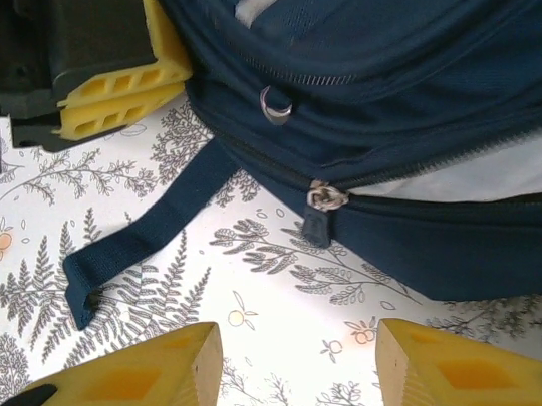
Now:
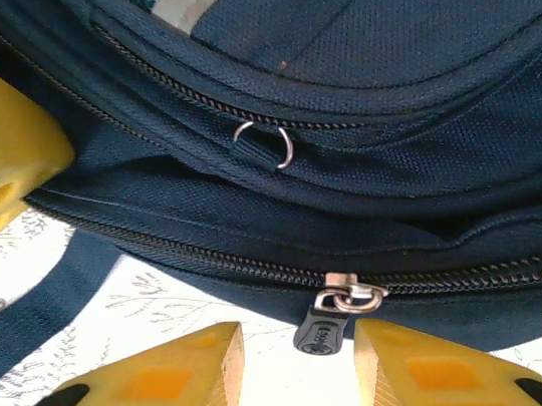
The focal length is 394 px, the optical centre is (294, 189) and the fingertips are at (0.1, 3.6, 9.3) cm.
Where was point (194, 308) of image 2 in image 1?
[281, 253]
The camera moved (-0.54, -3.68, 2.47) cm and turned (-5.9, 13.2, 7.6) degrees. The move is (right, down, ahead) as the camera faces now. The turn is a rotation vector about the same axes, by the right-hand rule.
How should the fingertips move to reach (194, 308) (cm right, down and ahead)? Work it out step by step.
Same point in image 1: (281, 253)
Lens distortion: small
Corrected for the turn = (281, 253) rotated by (5.9, -13.2, -7.6) degrees = (195, 221)
Disparity in y = 221 - 308 = -87 px
Pixels from centre = 221 - 189 = 32 px
Depth = (focal length × move down - pixels from centre × move ahead) / disparity = (394 × (-3.68) - 32 × 2.47) / (-87) = (-1449.92 - 79.04) / (-87) = -1528.96 / (-87) = 17.6 cm
Right of the camera = (x - centre x) × depth / focal length = (194 - 294) × 17.6 / 394 = -4.5 cm
Down from the camera = (y - centre y) × depth / focal length = (308 - 189) × 17.6 / 394 = 5.3 cm
Offset = (right, down, depth) - fingertips = (-4.5, 5.3, 17.6) - (0.1, 3.6, 9.3) = (-4.6, 1.7, 8.3) cm
Is that point where the fingertips would close? no
